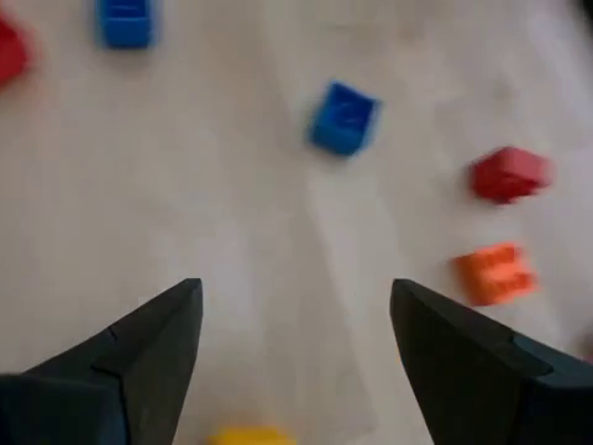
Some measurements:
Should the gripper go up or down in the frame to approach the small blue block @ (340, 131)?
(A) up
(B) down
Answer: (A)
Which way along the image's horizontal axis does the small blue block @ (340, 131) need to go to meet the red block @ (510, 173)? Choose left or right.
(A) right
(B) left
Answer: (A)
Advancing 9 inches: do the gripper fingertips pass the red block @ (510, 173)?
(A) Yes
(B) No
Answer: (A)
